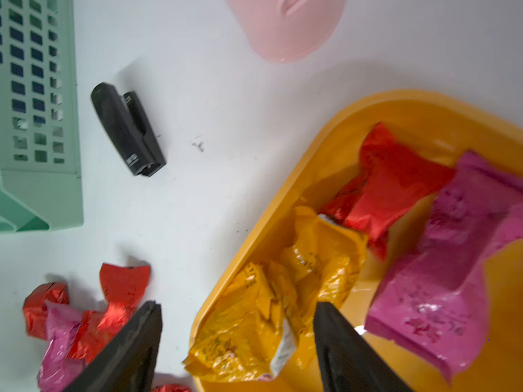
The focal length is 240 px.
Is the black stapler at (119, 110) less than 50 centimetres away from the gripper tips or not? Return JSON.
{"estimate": true}
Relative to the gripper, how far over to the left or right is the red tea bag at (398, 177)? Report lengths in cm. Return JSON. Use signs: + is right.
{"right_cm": 10}
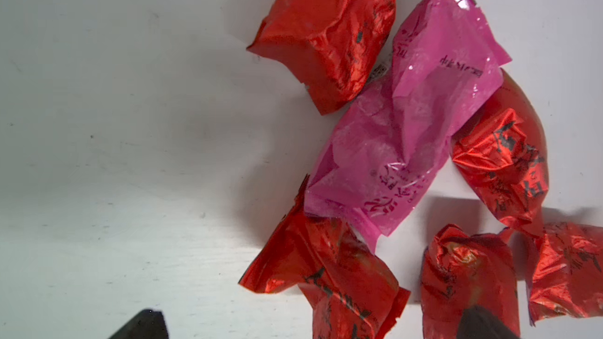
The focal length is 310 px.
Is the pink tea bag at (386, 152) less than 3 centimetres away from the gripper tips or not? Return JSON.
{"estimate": false}
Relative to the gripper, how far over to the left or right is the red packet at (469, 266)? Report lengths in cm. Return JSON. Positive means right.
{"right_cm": 9}
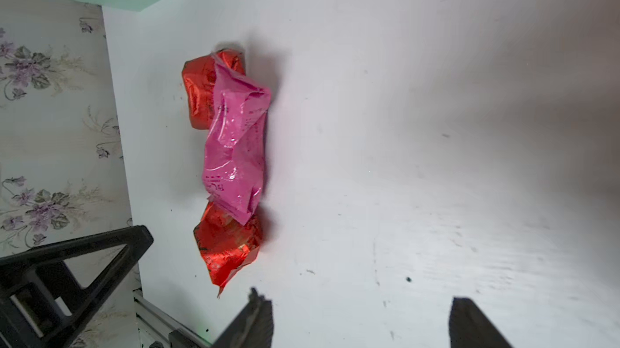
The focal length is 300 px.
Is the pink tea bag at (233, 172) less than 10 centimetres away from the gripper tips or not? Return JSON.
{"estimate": false}
